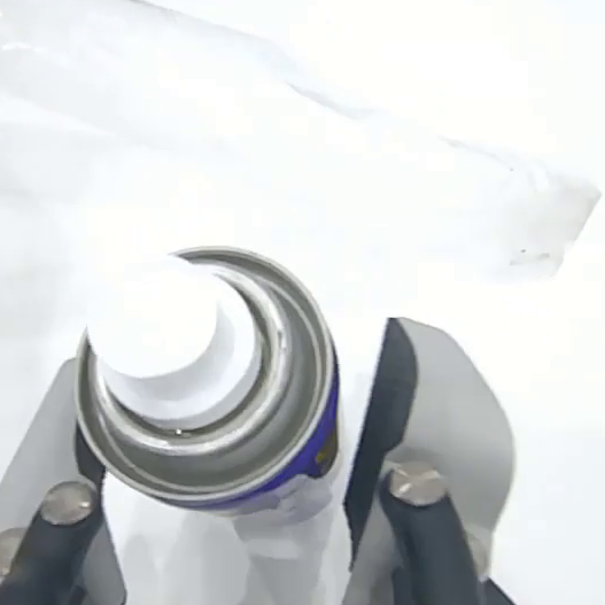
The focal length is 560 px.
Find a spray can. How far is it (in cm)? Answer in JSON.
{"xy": [207, 367], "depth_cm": 7.1}
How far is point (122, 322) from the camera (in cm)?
7.3
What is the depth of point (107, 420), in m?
0.08
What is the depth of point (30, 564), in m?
0.07
